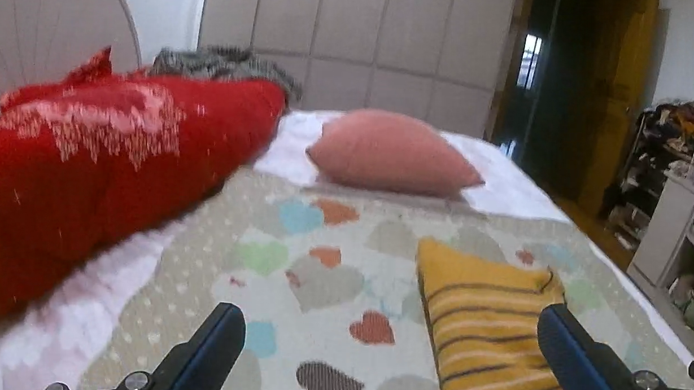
Seen from the wrist camera, is moving the pink pillow at (372, 150) toward the red floral pillow at (124, 148) a move to the right or to the left?
A) left
B) right
A)
compared to the red floral pillow at (124, 148), is the pink pillow at (372, 150) farther from or closer to the camera?
A) farther
B) closer
A)
